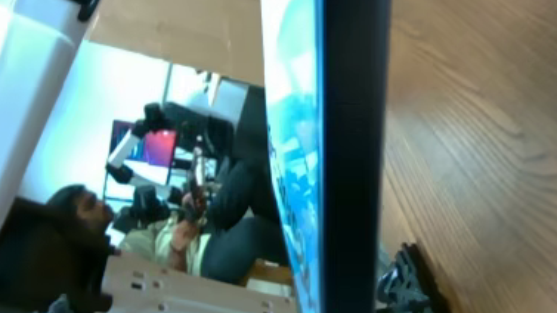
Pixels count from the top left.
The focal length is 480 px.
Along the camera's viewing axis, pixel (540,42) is 17.5 inches out.
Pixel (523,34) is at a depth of 18.5 inches.
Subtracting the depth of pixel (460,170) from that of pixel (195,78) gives 132.1 inches.
